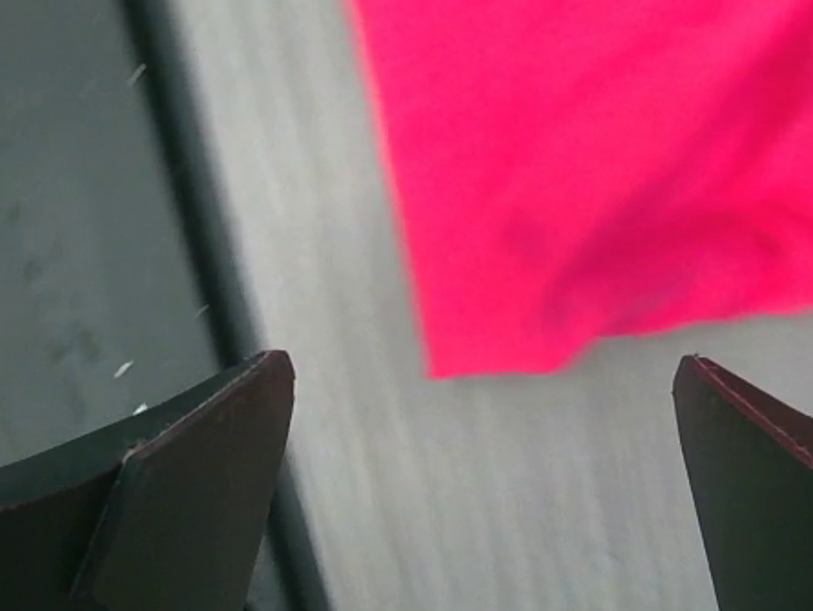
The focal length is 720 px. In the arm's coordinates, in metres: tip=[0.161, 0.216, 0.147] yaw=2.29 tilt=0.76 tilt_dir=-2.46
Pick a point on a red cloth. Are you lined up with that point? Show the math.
Red cloth: pixel (801, 103)
Where the gripper would land if it went straight down: (475, 302)
Gap right in the image ~ 0.111 m
Gap up in the image ~ 0.069 m
Image right, in the arm's axes = (cos(yaw), sin(yaw)) = (cos(2.29), sin(2.29)) = (-0.659, 0.752)
Image up, in the arm's axes = (-sin(yaw), cos(yaw)) = (-0.752, -0.659)
Move = gap right * image right + gap up * image up = 0.111 * (-0.659, 0.752) + 0.069 * (-0.752, -0.659) = (-0.125, 0.038) m
New position = tip + move = (0.161, 0.216) + (-0.125, 0.038) = (0.036, 0.254) m
Distance to move = sqrt((-0.125)**2 + 0.038**2) = 0.131 m
Lined up (within 0.02 m)? 0.131 >= 0.02, so no
